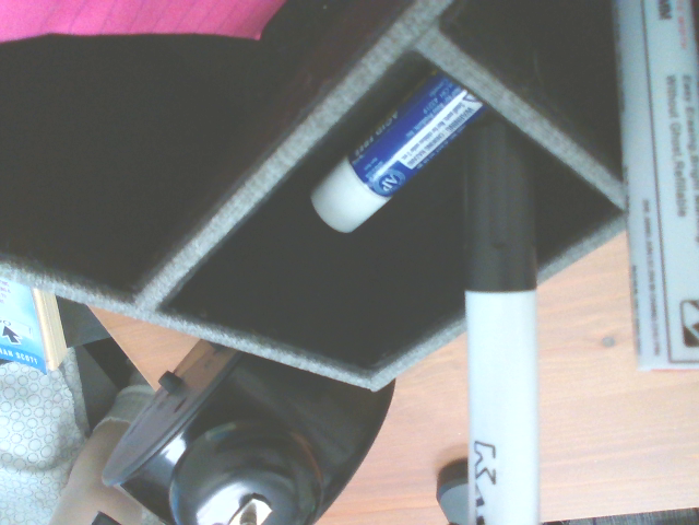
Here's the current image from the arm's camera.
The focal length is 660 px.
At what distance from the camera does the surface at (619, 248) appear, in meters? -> 0.245
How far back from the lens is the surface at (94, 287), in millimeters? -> 142
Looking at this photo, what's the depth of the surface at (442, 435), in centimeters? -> 31.9
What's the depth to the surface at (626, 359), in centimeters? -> 27.5
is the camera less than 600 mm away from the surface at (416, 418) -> Yep
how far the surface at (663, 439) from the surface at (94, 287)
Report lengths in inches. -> 10.3
